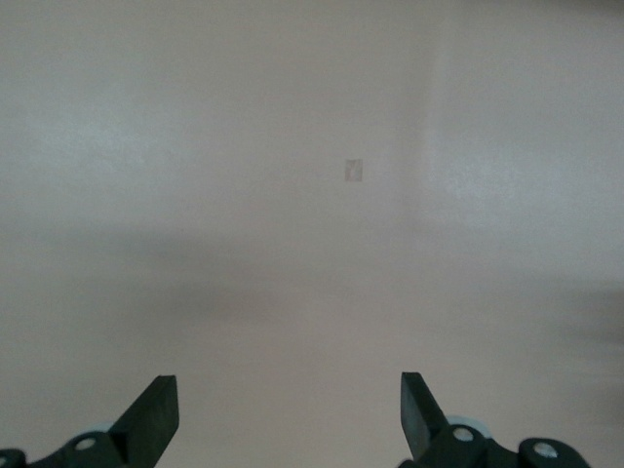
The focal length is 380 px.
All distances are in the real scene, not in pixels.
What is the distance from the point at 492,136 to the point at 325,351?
0.377 metres

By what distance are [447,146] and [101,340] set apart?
0.562m

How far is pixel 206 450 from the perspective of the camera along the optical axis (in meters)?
0.556

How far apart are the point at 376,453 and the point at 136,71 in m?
0.641

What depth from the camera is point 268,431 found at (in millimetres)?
552

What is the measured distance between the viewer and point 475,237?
522 mm

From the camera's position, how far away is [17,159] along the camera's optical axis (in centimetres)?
52.7

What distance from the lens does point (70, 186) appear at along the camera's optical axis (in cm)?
52.9

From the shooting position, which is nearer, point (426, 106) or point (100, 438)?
point (100, 438)

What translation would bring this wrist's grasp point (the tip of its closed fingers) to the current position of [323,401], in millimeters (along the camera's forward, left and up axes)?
(382, -22, -174)

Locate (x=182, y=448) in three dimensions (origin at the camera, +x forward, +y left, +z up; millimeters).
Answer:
(556, 196, -312)

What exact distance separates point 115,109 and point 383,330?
1.588 ft

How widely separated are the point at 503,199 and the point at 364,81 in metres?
0.250

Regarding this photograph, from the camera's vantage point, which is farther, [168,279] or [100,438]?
[168,279]

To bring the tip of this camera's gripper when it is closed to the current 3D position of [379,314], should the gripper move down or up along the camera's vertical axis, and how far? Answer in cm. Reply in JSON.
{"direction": "down", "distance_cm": 4.5}

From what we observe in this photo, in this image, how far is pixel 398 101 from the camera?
509 millimetres

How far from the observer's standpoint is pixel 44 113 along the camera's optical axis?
0.521m

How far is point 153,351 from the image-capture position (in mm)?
545

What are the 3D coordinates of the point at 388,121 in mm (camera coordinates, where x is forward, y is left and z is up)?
(512, -100, 159)

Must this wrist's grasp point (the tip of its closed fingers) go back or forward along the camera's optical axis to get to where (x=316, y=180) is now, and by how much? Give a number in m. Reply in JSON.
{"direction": "forward", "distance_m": 0.356}

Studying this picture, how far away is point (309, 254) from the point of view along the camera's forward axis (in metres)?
0.529

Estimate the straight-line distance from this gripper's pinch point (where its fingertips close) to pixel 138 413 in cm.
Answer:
6.4

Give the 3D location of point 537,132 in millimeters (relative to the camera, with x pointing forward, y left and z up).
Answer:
(508, -302, 144)

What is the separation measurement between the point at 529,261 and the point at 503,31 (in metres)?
0.312
